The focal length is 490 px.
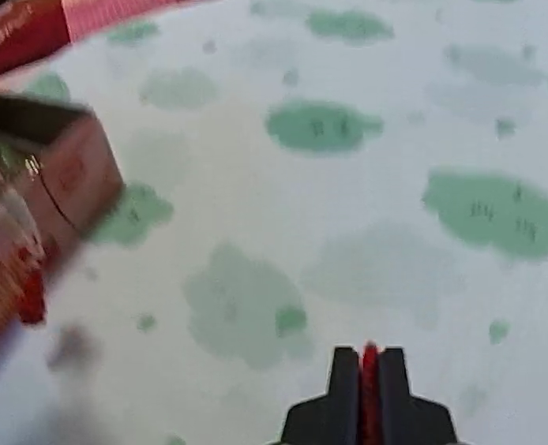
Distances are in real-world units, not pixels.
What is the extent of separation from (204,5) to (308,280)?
319mm

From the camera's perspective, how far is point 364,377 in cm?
10.8

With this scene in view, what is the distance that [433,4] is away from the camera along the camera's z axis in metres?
0.335

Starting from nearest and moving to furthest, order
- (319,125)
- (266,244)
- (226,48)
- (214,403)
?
1. (214,403)
2. (266,244)
3. (319,125)
4. (226,48)

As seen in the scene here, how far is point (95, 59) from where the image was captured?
1.227ft

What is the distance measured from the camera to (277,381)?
0.536ft

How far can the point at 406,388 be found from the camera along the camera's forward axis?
0.313ft

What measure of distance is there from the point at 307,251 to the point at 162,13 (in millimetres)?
319

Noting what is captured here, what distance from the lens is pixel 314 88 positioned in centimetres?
28.4

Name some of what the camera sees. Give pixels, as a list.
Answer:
- red cord [371,413]

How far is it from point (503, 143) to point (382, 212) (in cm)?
7.6

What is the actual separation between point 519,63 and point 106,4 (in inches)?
29.68

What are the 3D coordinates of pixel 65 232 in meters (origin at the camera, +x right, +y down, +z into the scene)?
(-0.105, 0.004, 0.227)

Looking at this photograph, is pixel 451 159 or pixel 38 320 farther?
pixel 451 159

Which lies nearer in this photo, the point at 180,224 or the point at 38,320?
the point at 38,320

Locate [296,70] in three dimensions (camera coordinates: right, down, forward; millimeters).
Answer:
(12, -98, 302)

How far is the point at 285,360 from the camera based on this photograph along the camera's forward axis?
168 mm

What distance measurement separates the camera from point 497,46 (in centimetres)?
28.1
